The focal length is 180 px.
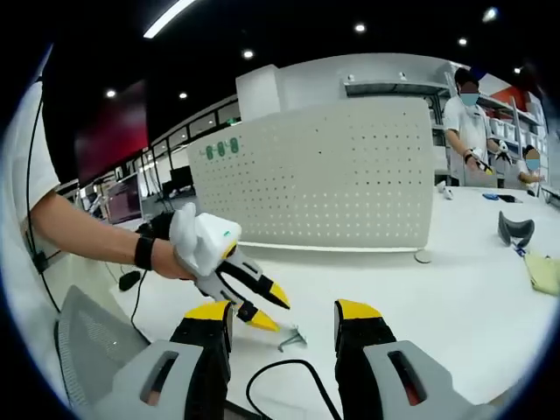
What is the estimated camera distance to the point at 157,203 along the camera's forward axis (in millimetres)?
2557

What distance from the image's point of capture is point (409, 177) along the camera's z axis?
1.108 feet

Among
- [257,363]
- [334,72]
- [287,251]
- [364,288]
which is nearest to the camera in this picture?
[257,363]

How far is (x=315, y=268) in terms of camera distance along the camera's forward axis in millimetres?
425

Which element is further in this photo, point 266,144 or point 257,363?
point 266,144

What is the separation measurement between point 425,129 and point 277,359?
0.517m

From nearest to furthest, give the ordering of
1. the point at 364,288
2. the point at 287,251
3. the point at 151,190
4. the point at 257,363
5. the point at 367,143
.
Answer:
the point at 257,363, the point at 364,288, the point at 367,143, the point at 287,251, the point at 151,190

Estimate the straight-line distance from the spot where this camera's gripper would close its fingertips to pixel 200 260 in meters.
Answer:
0.116

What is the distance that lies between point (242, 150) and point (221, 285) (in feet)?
1.231

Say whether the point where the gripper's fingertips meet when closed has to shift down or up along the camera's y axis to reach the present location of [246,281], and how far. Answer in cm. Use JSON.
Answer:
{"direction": "down", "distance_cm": 4.1}

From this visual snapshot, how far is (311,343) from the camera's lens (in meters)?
0.233

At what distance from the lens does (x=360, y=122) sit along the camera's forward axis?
340 millimetres

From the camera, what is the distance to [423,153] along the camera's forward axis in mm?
305

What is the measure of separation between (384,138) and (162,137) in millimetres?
5962

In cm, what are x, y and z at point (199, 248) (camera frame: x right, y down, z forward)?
(-8.9, 3.5, 18.0)

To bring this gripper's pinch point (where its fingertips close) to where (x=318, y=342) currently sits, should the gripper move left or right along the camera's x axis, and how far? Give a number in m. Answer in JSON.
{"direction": "right", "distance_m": 0.043}

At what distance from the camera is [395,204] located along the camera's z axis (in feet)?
1.226

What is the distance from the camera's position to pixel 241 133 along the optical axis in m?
0.459

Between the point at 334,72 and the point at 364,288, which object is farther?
the point at 334,72

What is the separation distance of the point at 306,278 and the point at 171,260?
0.283m

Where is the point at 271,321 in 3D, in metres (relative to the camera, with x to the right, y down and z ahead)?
(-0.016, 0.146, 0.227)

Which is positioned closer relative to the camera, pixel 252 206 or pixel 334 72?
pixel 252 206

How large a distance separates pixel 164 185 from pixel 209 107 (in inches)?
91.81

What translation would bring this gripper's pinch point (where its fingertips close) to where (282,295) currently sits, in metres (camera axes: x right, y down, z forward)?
(-0.013, 0.065, 0.137)

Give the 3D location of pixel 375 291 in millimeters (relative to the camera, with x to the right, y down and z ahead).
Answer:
(179, 147, 305)

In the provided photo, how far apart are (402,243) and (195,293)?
53.0 centimetres

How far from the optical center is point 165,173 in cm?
461.2
